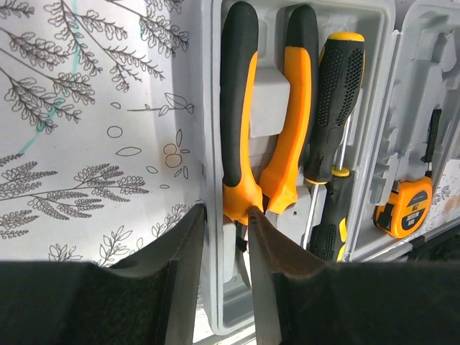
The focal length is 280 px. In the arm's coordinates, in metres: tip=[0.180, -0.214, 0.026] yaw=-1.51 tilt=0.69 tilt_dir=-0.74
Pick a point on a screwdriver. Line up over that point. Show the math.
Screwdriver: pixel (342, 54)
Spot straight below the gripper: (224, 211)
Offset right in the image ≈ 0.057 m
Offset up in the image ≈ 0.078 m
Image right, in the arm's axes = (cos(yaw), sin(yaw)) = (cos(-1.51), sin(-1.51)) = (0.061, -0.998)
Image up, in the arm's axes = (-sin(yaw), cos(yaw)) = (0.998, 0.061)
Move = offset right * image right + offset up * image up = 0.057 * (0.061, -0.998) + 0.078 * (0.998, 0.061) = (0.081, -0.052) m
Goal = tip + move = (0.180, -0.214) + (0.081, -0.052) = (0.261, -0.266) m
Length of the move = sqrt(0.081^2 + (-0.052)^2) = 0.096 m
Lined up before the move (within 0.02 m)? 0.096 >= 0.02, so no
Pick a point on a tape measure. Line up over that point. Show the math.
Tape measure: pixel (403, 215)
Spot straight below the gripper: (224, 211)
Offset right in the image ≈ 0.180 m
Offset up in the image ≈ -0.054 m
Image right, in the arm's axes = (cos(yaw), sin(yaw)) = (cos(-1.51), sin(-1.51)) = (0.061, -0.998)
Image up, in the arm's axes = (-sin(yaw), cos(yaw)) = (0.998, 0.061)
Move = offset right * image right + offset up * image up = 0.180 * (0.061, -0.998) + (-0.054) * (0.998, 0.061) = (-0.043, -0.183) m
Goal = tip + move = (0.180, -0.214) + (-0.043, -0.183) = (0.137, -0.397) m
Length of the move = sqrt((-0.043)^2 + (-0.183)^2) = 0.188 m
Lined up before the move (within 0.02 m)? 0.188 >= 0.02, so no
